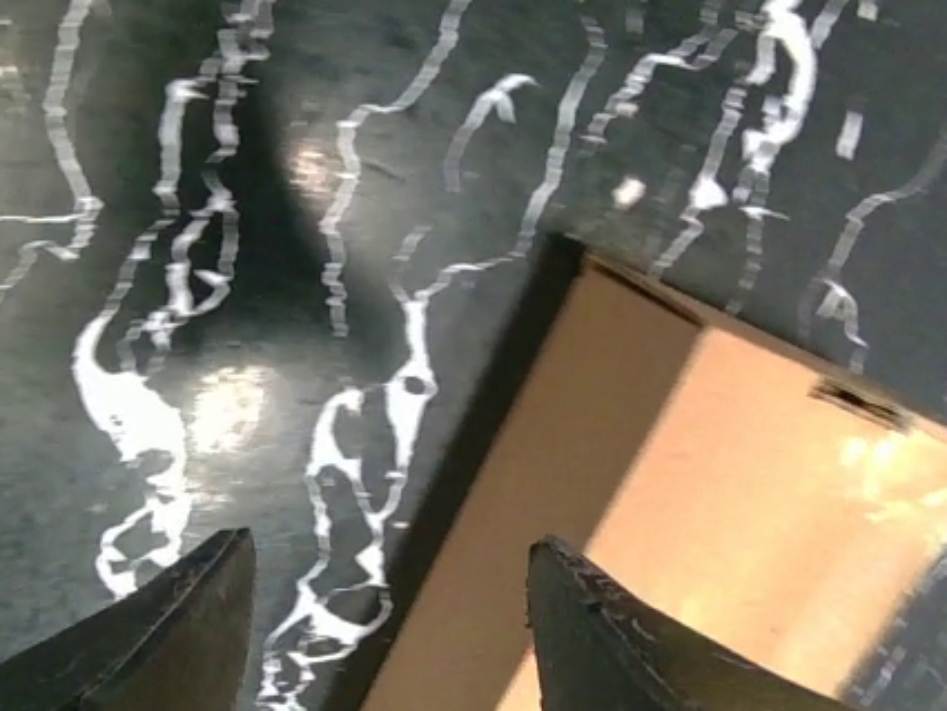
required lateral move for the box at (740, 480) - right
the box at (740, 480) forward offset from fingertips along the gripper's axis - 1 inch
